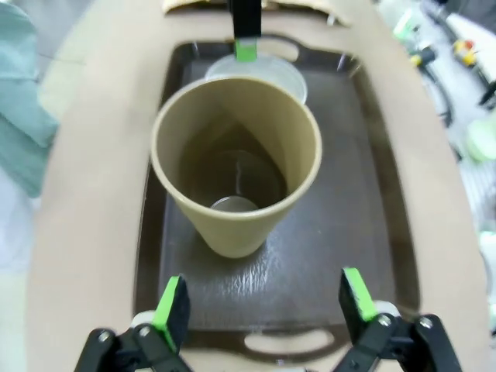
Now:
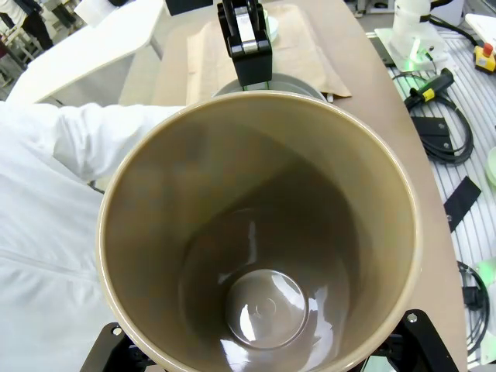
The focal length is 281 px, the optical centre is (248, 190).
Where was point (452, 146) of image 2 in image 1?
[435, 112]
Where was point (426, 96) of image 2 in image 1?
[413, 61]
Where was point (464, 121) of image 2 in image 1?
[444, 94]
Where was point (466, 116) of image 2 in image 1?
[448, 91]
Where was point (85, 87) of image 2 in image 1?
[36, 25]
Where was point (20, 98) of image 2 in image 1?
out of view
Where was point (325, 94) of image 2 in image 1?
[326, 16]
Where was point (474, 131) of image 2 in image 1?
[455, 105]
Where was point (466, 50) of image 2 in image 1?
[446, 43]
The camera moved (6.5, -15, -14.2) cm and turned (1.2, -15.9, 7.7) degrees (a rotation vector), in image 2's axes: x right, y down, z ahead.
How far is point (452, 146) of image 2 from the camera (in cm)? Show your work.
Same point in image 1: (435, 112)
Lens distortion: too large to triangulate
Depth by eye ≈ 58.6 cm
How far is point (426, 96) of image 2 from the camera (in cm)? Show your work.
Same point in image 1: (413, 61)
Lens distortion: too large to triangulate
Depth by eye ≈ 62.8 cm
